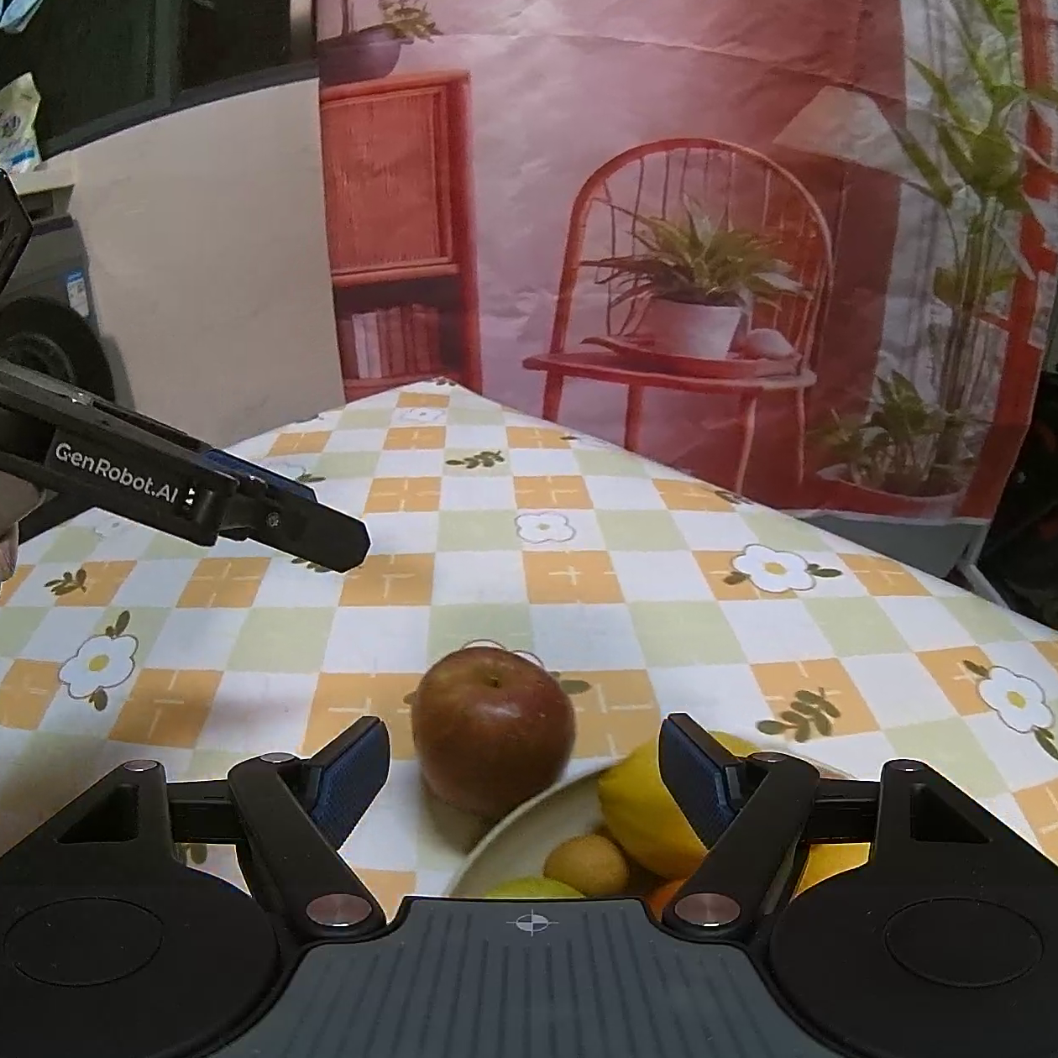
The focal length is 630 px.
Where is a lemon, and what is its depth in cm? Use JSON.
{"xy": [651, 812], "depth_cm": 19.0}
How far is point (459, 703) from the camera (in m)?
0.219
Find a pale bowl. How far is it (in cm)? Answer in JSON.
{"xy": [521, 820], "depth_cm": 21.0}
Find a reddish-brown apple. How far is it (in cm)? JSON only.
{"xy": [495, 732], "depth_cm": 21.2}
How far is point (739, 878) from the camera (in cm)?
6.1
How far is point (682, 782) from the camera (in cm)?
11.3
